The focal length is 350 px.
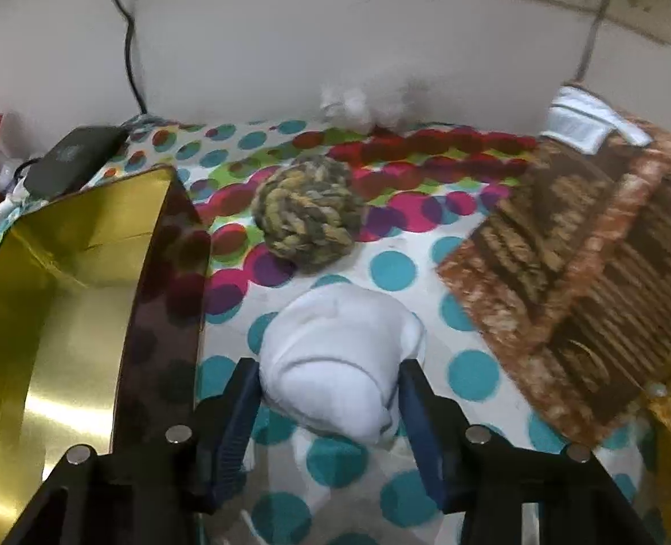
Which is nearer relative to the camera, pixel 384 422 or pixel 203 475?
pixel 203 475

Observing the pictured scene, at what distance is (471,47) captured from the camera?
201 mm

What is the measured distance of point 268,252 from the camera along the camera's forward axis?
7.64 inches

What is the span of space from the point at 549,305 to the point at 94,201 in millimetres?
244

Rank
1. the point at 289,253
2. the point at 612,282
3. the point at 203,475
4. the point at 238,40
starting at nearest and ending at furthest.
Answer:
the point at 203,475
the point at 612,282
the point at 289,253
the point at 238,40

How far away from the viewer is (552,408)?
0.118 m

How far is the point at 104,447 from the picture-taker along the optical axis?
0.135 meters

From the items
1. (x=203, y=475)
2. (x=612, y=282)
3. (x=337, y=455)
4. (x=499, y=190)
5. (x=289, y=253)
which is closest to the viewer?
(x=203, y=475)

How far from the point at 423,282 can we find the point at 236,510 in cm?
13.7

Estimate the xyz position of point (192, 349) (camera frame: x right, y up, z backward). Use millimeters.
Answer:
(-68, -36, -154)

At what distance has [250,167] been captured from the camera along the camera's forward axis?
0.247m

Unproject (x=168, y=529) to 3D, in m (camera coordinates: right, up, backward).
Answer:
(-0.028, -0.044, -0.043)

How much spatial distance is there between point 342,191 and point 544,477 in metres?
0.135

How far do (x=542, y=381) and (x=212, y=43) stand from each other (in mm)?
320

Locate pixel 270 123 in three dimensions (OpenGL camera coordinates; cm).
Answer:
(-5.5, 12.8, -28.1)

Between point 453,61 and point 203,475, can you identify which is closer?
point 203,475

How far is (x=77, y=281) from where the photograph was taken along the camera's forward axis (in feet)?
0.659

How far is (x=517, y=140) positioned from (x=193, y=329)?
0.857ft

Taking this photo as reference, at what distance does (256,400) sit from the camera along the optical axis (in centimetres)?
10.8

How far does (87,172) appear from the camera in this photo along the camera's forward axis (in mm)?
268

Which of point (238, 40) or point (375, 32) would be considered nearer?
point (375, 32)

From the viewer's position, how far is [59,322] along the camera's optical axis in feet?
0.603

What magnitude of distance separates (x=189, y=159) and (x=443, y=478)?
0.286 meters
